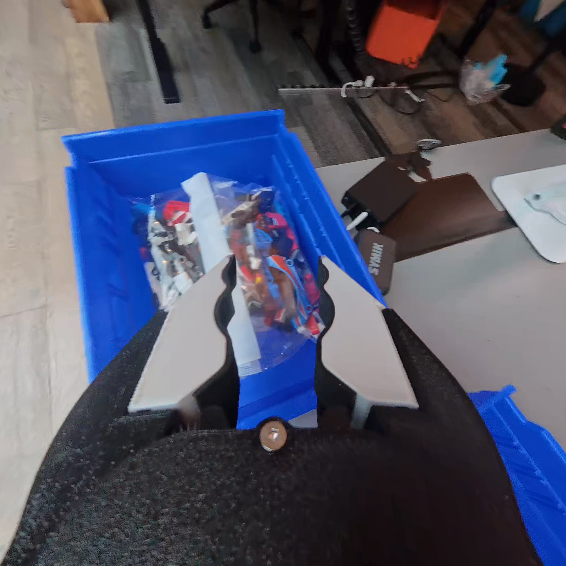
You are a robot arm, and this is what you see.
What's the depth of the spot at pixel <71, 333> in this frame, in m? 0.843 m.
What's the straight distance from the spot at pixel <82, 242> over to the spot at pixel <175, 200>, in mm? 113 mm.
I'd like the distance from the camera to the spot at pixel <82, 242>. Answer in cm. 18.2 cm.
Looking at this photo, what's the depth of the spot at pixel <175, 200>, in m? 0.270 m.
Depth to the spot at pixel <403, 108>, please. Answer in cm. 158.8 cm.
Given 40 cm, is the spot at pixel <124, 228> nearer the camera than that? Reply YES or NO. YES.
